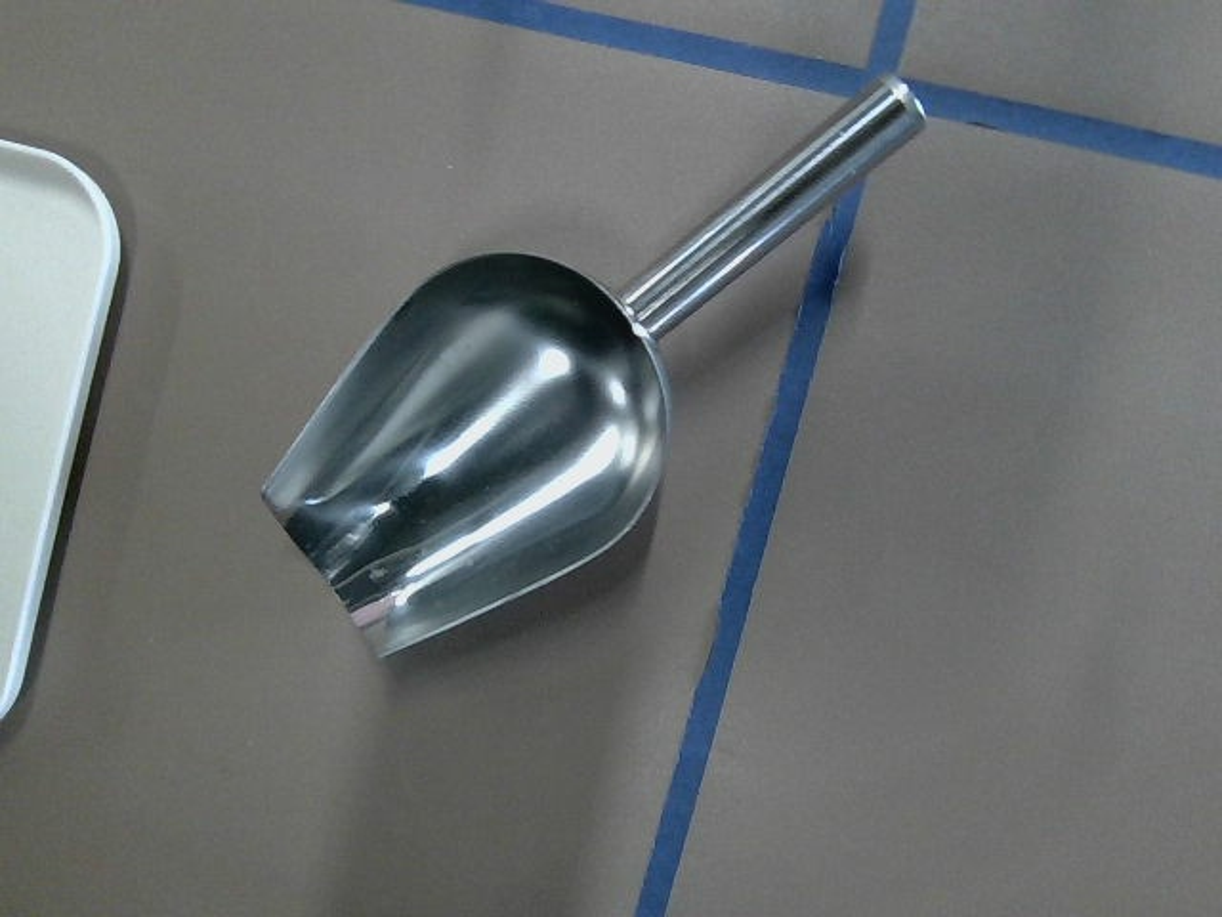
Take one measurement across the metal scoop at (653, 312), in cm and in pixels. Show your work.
Actual span ~ 23.1 cm
Edges: (316, 564), (920, 113)
Apparent span = sqrt((920 - 316)**2 + (564 - 113)**2) = 754 px
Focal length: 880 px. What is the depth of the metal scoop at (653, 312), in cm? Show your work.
Distance from the camera = focal length * actual span / apparent span = 880 * 23.1 / 754 = 27.0 cm
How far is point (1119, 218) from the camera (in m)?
0.28
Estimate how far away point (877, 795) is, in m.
0.29
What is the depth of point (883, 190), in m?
0.29
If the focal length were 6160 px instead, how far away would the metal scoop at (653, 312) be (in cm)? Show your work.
Distance from the camera = focal length * actual span / apparent span = 6160 * 23.1 / 754 = 188.7 cm
